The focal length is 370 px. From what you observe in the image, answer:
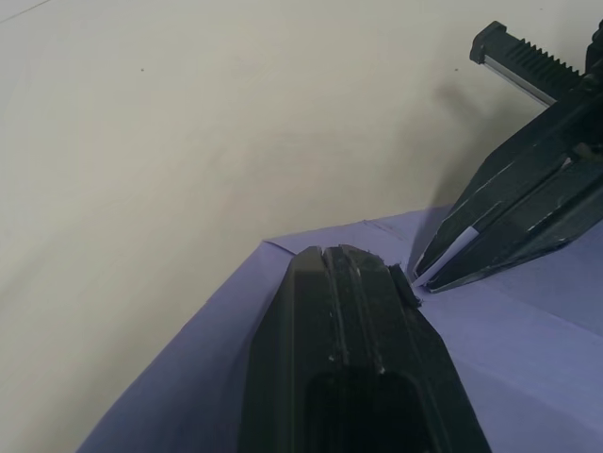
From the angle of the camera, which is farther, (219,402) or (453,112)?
(453,112)

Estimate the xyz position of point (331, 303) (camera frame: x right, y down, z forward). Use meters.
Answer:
(0.005, 0.014, 0.065)

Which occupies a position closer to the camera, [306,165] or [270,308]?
[270,308]

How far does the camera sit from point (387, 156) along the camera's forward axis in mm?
143

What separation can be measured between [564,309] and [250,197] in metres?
0.10

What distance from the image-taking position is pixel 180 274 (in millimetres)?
110

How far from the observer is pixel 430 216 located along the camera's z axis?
0.408 ft

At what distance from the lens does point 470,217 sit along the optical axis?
99 mm

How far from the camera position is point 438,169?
139mm

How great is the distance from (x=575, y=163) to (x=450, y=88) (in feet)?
0.29

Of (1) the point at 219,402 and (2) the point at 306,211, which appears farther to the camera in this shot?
(2) the point at 306,211

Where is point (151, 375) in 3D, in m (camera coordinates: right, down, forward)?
(-0.036, 0.036, 0.088)

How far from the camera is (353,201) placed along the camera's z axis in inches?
5.06

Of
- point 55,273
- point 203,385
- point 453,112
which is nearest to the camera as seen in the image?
point 203,385

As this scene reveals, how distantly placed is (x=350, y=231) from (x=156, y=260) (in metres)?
0.06

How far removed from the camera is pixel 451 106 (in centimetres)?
16.2

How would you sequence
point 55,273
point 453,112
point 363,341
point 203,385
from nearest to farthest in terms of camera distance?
point 363,341 < point 203,385 < point 55,273 < point 453,112

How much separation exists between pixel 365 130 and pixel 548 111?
0.213 ft

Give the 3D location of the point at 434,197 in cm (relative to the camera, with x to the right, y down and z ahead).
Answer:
(4.7, -1.0, 13.0)

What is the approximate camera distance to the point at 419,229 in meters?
0.12

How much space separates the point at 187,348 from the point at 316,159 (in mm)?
83

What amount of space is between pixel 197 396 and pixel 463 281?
0.07 metres

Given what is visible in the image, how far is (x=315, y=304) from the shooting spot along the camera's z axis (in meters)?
0.07
